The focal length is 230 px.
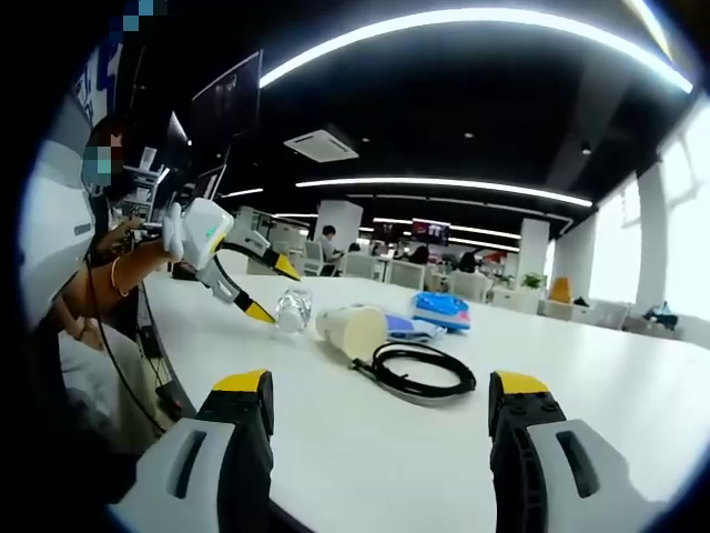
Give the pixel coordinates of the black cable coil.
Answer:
[419, 369]

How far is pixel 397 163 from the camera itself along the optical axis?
386.1 centimetres

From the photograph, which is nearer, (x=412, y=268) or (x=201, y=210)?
(x=201, y=210)

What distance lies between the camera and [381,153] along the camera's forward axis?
3600 millimetres

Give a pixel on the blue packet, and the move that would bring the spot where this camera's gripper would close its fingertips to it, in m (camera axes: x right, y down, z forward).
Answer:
[443,310], offset (0.132, 0.034, 0.373)

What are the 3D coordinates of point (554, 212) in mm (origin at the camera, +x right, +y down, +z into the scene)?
(3751, -1219, 3885)

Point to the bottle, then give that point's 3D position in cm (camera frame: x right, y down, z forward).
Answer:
(293, 309), at (-12.2, 5.7, 32.3)

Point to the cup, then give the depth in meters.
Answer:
(353, 330), 0.277 meters

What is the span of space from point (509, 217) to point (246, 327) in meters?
5.370

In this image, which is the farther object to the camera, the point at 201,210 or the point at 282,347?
the point at 282,347

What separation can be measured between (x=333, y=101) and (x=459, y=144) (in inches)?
72.94

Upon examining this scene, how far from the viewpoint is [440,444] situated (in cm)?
14.2

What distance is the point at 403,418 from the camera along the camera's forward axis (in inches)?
7.01

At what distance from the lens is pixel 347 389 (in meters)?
0.215

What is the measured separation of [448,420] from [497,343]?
328 millimetres

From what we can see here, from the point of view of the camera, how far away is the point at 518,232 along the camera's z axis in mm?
4454

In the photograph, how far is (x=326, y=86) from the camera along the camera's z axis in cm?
209.2

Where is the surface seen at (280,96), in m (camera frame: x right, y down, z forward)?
(-1.271, -2.255, 2.241)

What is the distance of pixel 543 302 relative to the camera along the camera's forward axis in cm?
266.8

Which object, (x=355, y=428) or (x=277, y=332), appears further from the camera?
(x=277, y=332)

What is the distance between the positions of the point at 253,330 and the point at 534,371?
445 mm
